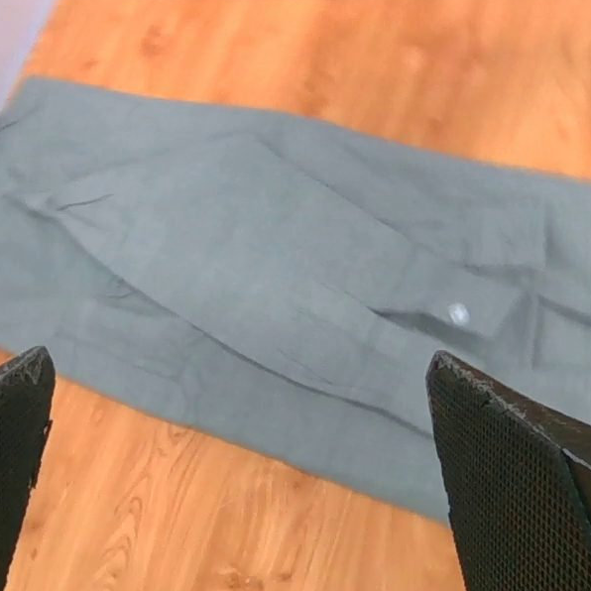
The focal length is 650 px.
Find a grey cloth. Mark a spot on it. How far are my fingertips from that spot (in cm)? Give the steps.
Where the fingertips would meet: pixel (238, 370), depth ≈ 14.9 cm
Grey cloth: pixel (244, 256), depth ≈ 51.4 cm
Ahead = object depth - fingertip depth = 51.4 - 14.9 = 36.5 cm
Right of the fingertips ≈ 0.3 cm
Down from the fingertips ≈ -4.5 cm
Total distance = sqrt(ahead^2 + right^2 + down^2) = sqrt(36.5^2 + 0.3^2 + (-4.5)^2) = 36.8 cm
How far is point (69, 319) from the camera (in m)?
0.550
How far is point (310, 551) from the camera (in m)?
0.429
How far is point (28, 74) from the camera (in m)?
0.675
